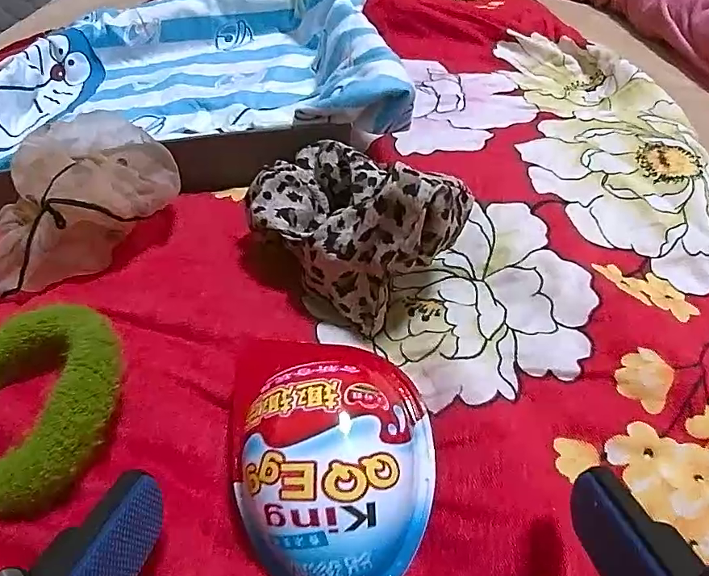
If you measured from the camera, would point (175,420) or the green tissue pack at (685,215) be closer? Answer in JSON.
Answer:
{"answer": null}
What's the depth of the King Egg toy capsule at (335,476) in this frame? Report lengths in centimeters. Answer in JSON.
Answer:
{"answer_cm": 10.2}
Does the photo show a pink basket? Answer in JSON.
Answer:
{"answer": false}
